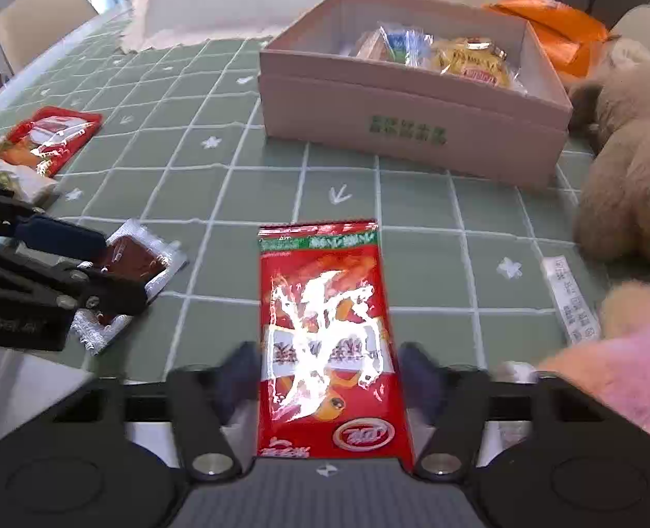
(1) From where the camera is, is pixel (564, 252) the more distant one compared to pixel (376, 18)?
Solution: nope
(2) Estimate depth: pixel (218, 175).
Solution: 24.4 centimeters
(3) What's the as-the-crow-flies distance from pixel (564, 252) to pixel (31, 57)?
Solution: 124.2 centimeters
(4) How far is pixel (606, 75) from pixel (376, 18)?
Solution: 22.7 centimeters
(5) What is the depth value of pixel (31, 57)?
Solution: 73.5 centimeters
